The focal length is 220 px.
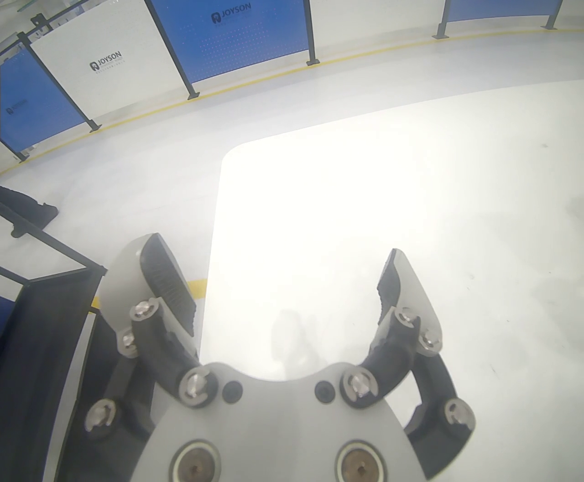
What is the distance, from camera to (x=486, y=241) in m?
0.243

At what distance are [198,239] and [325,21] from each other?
2.576 metres

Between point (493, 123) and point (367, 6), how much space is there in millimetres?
2813

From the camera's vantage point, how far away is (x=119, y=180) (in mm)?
1874

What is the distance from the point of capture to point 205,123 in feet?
6.874

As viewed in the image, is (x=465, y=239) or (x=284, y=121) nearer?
(x=465, y=239)

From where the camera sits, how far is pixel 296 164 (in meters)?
0.383

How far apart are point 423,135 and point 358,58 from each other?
2.630m

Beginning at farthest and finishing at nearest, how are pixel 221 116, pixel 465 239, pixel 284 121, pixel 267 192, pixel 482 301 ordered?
pixel 221 116, pixel 284 121, pixel 267 192, pixel 465 239, pixel 482 301

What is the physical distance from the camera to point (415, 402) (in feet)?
0.583

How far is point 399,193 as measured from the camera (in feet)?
1.003

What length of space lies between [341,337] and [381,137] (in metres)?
0.337

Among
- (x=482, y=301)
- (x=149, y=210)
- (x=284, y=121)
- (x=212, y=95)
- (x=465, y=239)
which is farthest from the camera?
(x=212, y=95)

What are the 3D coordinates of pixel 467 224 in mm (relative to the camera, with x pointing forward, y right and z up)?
(259, 227, 20)

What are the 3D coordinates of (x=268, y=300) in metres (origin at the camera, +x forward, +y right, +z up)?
(0.260, -0.018, -0.071)

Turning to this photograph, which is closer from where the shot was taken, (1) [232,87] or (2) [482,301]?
(2) [482,301]

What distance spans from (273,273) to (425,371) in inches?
8.32

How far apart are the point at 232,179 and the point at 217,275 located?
0.625 ft

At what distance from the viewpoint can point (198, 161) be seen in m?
1.759

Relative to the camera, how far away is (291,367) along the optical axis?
21.4 cm

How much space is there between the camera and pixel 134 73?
2320 millimetres

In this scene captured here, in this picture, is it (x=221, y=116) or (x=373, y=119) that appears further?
(x=221, y=116)

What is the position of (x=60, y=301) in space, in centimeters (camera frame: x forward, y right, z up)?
(68.0, -74.4, -20.3)
